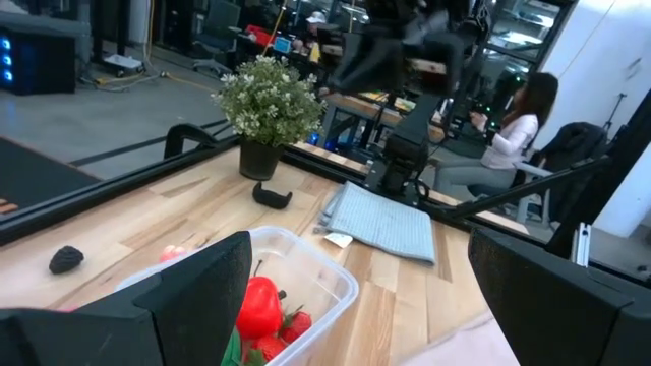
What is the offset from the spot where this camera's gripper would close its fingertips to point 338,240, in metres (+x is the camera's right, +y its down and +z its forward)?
(0.004, 0.066, 0.407)

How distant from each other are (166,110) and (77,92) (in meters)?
0.764

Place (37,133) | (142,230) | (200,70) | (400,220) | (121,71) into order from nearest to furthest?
1. (142,230)
2. (400,220)
3. (37,133)
4. (121,71)
5. (200,70)

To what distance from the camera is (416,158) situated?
2.215 feet

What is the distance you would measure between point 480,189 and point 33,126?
10.283 ft

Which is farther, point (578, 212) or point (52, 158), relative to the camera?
point (52, 158)

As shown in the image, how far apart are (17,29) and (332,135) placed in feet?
8.304

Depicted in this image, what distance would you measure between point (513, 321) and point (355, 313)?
327mm

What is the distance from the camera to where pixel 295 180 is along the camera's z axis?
67.7cm

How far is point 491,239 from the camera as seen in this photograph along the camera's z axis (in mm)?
94

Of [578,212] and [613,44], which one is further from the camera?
[613,44]

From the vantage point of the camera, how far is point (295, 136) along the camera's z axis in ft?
1.796

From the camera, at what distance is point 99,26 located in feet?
11.740

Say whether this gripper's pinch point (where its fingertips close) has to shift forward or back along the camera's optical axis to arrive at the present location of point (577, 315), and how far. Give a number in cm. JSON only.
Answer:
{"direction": "back", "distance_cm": 4.4}

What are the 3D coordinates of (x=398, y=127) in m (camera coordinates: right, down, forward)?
(0.144, -0.121, 0.684)

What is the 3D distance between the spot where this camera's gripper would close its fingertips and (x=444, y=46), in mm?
297

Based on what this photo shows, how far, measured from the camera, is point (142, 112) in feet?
10.232

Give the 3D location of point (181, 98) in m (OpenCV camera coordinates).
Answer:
(-1.734, -1.034, 3.852)

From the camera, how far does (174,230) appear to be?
0.423m

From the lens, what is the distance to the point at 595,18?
12.499 ft

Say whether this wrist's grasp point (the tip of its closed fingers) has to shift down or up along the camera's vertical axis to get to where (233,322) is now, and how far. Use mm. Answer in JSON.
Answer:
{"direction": "down", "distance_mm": 19}

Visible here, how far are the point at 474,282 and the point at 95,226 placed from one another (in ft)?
1.792

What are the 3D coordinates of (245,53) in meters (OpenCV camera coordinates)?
(-1.158, -1.843, 4.555)

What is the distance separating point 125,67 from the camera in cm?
372.4

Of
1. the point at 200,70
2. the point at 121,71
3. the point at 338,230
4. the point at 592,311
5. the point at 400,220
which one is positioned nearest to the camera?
the point at 592,311

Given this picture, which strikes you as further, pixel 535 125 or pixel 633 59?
pixel 633 59

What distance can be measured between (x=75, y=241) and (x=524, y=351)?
1.396 ft
